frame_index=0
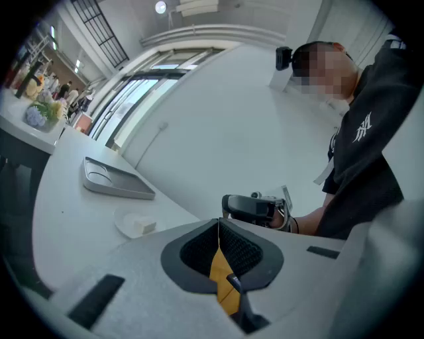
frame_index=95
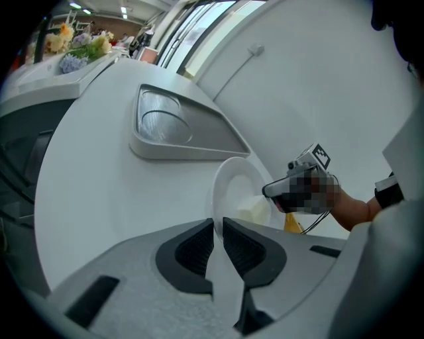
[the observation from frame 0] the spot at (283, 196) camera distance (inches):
7.7
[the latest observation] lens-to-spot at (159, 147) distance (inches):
4.6
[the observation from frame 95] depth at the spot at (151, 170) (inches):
4.8
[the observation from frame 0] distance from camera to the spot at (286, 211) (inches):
6.6
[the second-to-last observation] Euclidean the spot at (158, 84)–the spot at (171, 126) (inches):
67.1
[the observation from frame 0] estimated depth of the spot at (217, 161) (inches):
32.1
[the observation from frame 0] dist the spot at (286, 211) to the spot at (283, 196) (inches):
1.5
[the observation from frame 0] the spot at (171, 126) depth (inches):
36.6
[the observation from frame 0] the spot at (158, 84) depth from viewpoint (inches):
62.7
